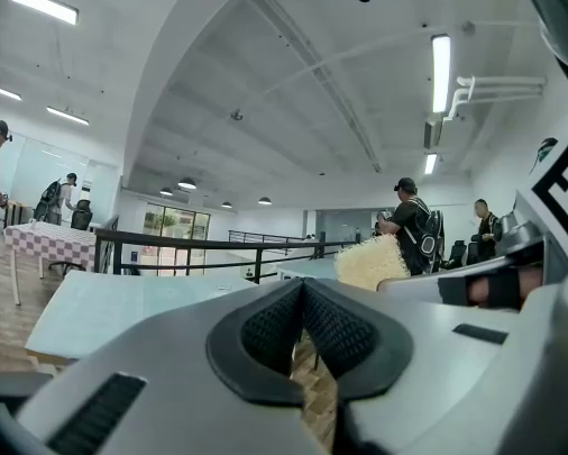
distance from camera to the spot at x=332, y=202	5.9 m.
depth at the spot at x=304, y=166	5.8 m.
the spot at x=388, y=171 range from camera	4.9 m.
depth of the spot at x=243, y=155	5.2 m.
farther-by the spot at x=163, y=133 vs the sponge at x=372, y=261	3.7 m.
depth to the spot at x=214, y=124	3.6 m.
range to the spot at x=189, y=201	6.6 m.
